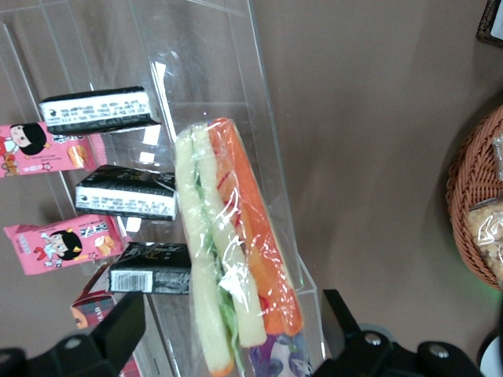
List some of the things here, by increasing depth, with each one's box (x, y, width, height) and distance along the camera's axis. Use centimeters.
clear plastic food bag: [175, 119, 137, 258]; 14.4 cm
black snack package: [39, 86, 119, 49]; 21.2 cm
black snack package: [75, 165, 103, 55]; 22.7 cm
black snack package: [108, 243, 83, 52]; 24.8 cm
red snack box: [71, 265, 71, 112]; 28.2 cm
pink snack package: [0, 122, 106, 56]; 28.4 cm
pink snack package: [4, 214, 119, 61]; 31.2 cm
brown wicker basket: [446, 106, 57, 184]; 33.9 cm
clear plastic tray: [0, 0, 325, 366]; 34.0 cm
brown wicker basket: [476, 0, 27, 47]; 35.1 cm

